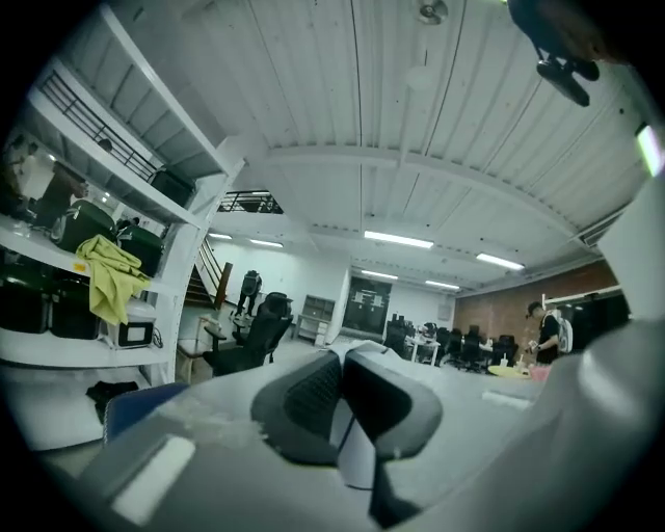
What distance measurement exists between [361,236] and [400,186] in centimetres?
159.6

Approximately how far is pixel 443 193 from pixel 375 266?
3438 mm

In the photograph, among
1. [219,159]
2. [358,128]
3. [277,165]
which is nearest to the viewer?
[219,159]

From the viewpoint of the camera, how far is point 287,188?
7.690 feet

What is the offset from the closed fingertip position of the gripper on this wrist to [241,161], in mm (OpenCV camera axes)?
(-719, -866, 784)

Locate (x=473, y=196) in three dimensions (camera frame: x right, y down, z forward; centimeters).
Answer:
(177.6, -100.8, 158.1)

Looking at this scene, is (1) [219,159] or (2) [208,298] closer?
(1) [219,159]

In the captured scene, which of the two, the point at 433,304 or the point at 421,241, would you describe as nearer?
the point at 421,241

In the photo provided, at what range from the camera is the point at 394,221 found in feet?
8.858

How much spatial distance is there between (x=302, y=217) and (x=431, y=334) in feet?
12.937

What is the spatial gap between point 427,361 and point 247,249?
6210 mm

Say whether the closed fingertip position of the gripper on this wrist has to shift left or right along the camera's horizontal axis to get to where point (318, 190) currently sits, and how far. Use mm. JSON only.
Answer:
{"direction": "left", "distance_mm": 341}

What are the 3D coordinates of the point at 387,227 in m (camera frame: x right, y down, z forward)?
(0.933, -0.892, 2.919)

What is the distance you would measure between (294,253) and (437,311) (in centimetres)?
511.1

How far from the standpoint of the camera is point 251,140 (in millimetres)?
1331

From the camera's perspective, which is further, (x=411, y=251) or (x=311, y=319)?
(x=311, y=319)

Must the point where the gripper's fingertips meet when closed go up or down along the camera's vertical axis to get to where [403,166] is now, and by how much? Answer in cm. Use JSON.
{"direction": "up", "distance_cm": 114.8}

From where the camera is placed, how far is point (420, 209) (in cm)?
218.0

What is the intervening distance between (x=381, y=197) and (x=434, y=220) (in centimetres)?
100.2

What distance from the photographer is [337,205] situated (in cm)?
262.4

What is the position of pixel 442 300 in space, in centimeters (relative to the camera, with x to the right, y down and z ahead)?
(358.0, 97.9, 485.4)

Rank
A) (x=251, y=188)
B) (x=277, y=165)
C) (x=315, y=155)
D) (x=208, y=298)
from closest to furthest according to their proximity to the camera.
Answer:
(x=315, y=155), (x=277, y=165), (x=208, y=298), (x=251, y=188)

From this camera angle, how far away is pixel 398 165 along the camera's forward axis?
137.5cm

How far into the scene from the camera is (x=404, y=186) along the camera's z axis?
1849 millimetres

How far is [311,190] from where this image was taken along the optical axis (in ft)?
7.785

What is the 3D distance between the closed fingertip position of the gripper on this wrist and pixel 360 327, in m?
5.489

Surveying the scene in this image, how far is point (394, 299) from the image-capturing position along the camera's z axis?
5083 millimetres
